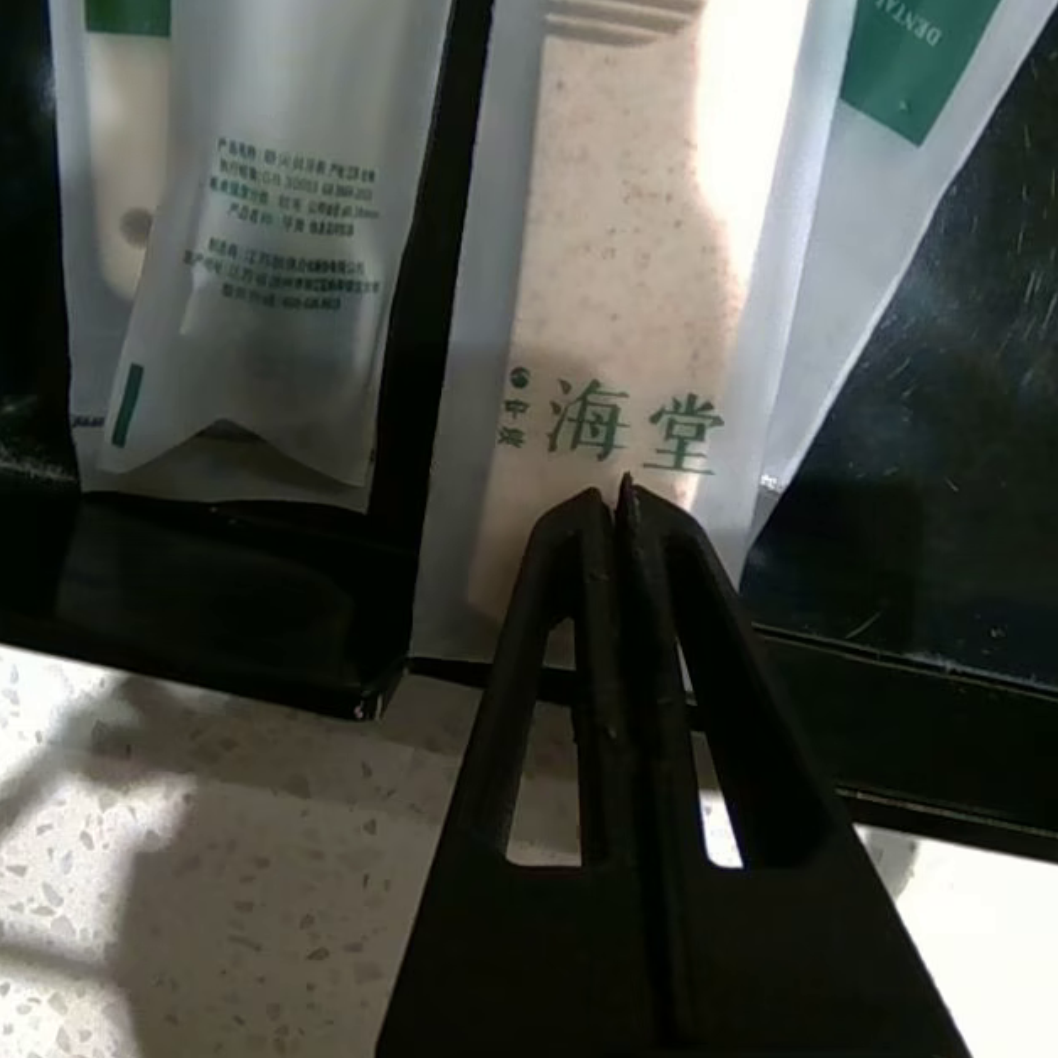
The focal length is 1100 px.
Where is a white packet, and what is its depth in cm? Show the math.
Location: (331, 176)
Edges: (161, 206), (402, 244)
Apparent size = √((402 − 161)² + (244 − 206)²) = 244 px
True size ≈ 2.9 cm
Depth = focal length × true size ÷ apparent size = 1100 × 2.9 ÷ 244 = 13.1 cm
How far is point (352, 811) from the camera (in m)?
0.182
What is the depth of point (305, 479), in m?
0.151
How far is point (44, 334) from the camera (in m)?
0.155
